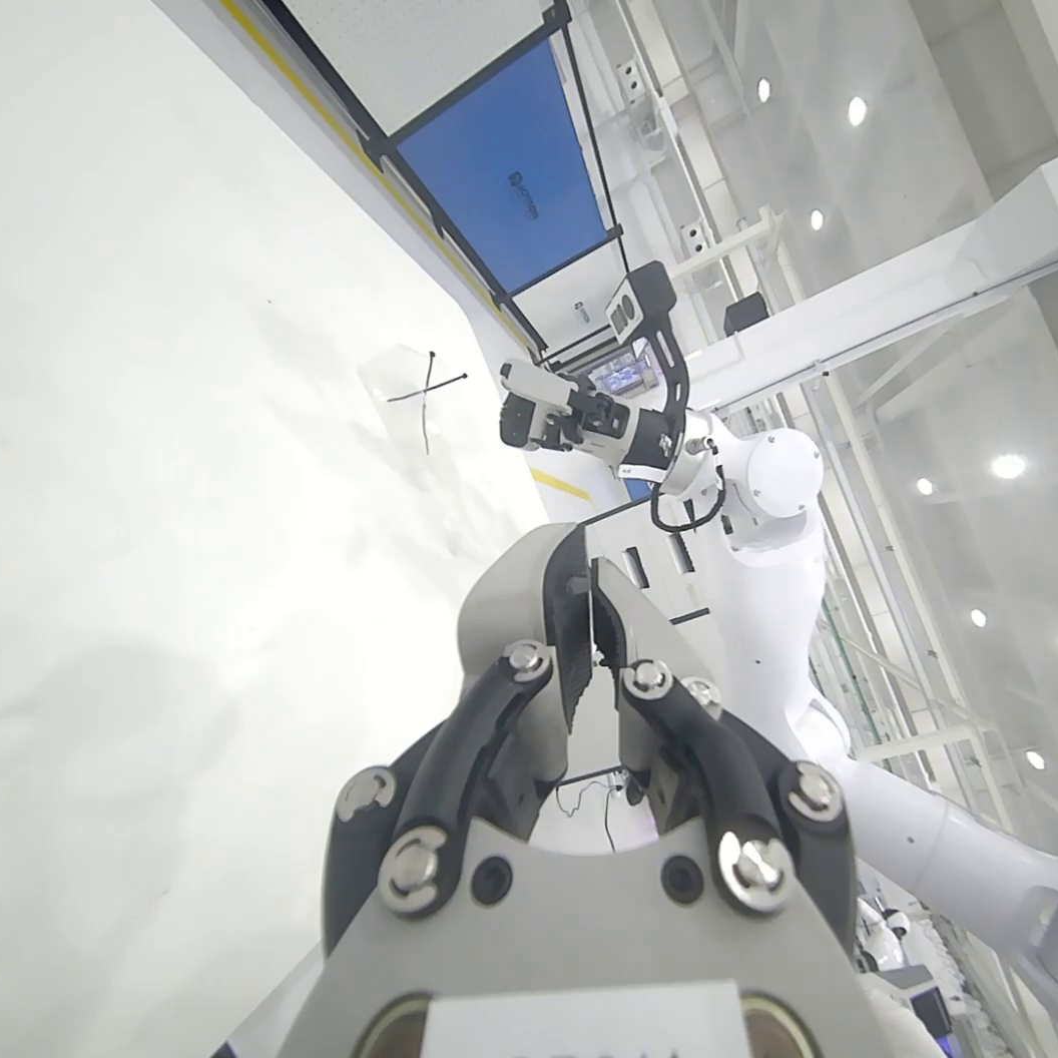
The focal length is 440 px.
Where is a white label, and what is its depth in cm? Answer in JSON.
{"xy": [659, 1019], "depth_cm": 4.6}
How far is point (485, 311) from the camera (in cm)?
243.0
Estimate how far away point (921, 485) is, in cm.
384.1
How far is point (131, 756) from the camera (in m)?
0.158
